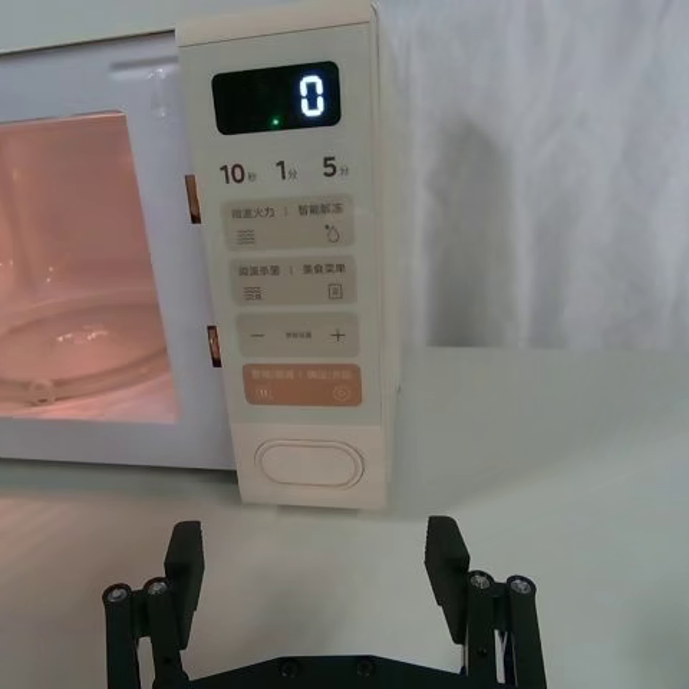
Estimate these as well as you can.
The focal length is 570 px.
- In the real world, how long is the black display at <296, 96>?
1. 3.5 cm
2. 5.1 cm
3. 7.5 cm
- 2.
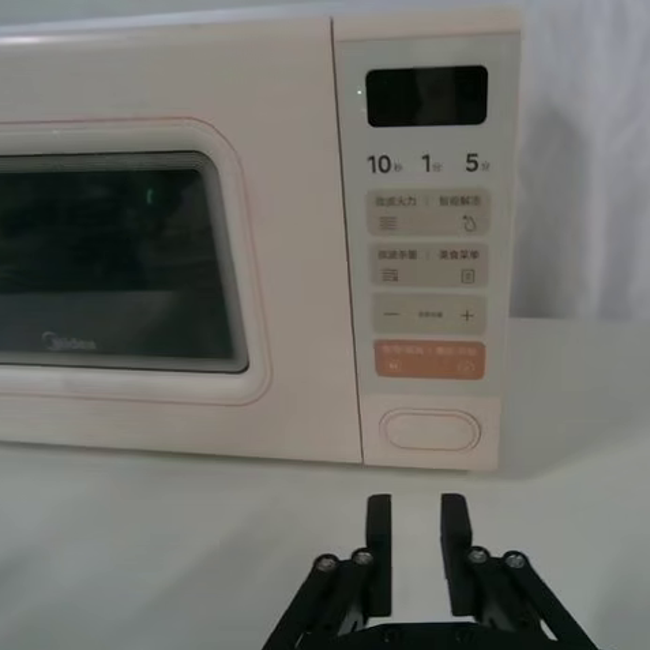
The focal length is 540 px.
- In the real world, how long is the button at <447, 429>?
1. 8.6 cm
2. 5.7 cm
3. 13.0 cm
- 2.
